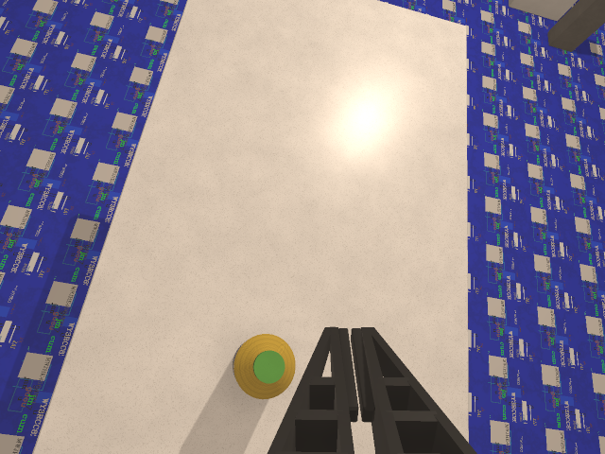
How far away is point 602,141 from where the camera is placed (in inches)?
66.90

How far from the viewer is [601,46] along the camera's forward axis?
190.7 centimetres

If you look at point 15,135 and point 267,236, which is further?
point 15,135

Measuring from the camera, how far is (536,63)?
177.8cm

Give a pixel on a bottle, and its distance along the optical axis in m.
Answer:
(264, 366), 0.366 m

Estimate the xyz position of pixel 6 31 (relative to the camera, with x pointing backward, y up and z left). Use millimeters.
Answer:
(-1325, 678, 1030)

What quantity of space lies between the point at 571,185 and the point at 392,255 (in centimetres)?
141.4

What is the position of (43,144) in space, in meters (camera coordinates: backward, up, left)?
(-1.224, 0.266, 0.833)

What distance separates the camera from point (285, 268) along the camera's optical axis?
0.55 metres

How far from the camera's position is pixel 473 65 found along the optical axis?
1697 mm

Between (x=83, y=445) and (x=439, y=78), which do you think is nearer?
(x=83, y=445)

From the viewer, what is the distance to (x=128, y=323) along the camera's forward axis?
0.49m

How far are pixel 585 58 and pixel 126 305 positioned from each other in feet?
7.55

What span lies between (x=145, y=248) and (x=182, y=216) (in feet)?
0.22

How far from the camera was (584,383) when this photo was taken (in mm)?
1314

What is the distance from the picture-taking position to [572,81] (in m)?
1.79

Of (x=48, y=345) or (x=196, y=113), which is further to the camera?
(x=48, y=345)

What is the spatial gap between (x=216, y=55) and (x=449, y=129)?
42.6 cm
